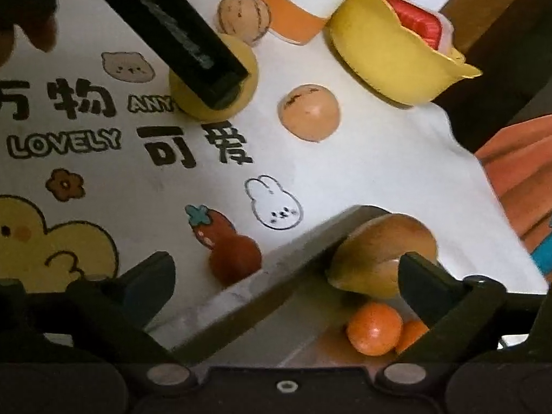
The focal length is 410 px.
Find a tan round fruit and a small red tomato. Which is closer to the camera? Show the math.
Tan round fruit: pixel (311, 108), depth: about 30.5 cm
Small red tomato: pixel (235, 257), depth: about 18.6 cm
Compare the depths: 18.6 < 30.5
Closer: small red tomato
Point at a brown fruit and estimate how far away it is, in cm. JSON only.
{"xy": [365, 262], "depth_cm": 21.3}
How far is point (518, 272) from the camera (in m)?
0.414
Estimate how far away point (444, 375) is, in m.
0.053
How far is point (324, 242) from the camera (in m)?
0.234
